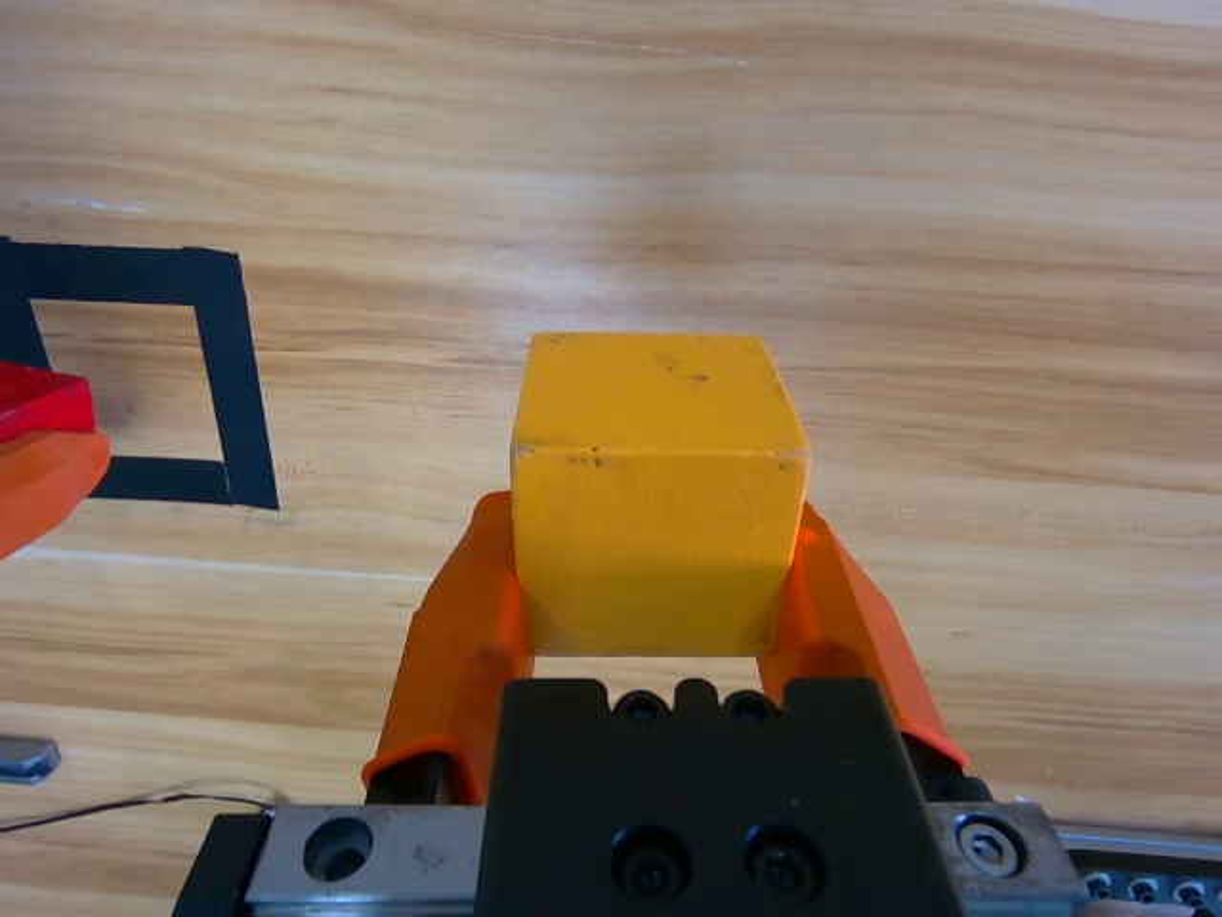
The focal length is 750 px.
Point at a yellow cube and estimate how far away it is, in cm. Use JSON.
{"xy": [659, 444], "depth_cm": 10.7}
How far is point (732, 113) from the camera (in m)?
0.23
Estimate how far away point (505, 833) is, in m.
0.07
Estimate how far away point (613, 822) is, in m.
0.07
